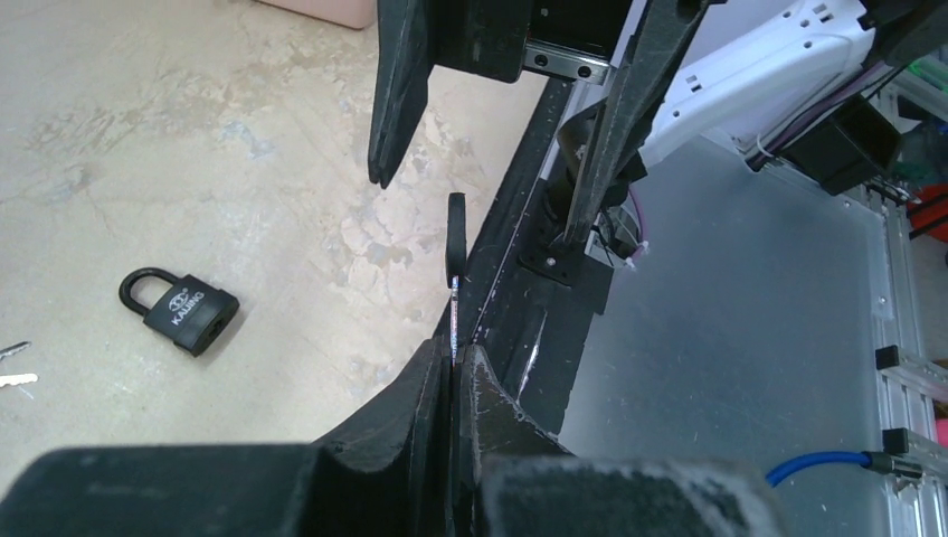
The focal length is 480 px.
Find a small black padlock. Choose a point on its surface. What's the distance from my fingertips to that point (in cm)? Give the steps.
Where the fingertips would meet: at (455, 351), depth: about 14.8 cm
Small black padlock: at (189, 316), depth: about 38.9 cm
Forward = object depth - fingertip depth = 38.9 - 14.8 = 24.1 cm
Right of the fingertips: about -23.0 cm
Down from the fingertips: about 1.1 cm
Straight-line distance = sqrt(forward^2 + right^2 + down^2) = sqrt(24.1^2 + (-23.0)^2 + 1.1^2) = 33.3 cm
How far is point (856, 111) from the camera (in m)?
0.705
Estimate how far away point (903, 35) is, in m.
0.361
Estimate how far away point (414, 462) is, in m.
0.066
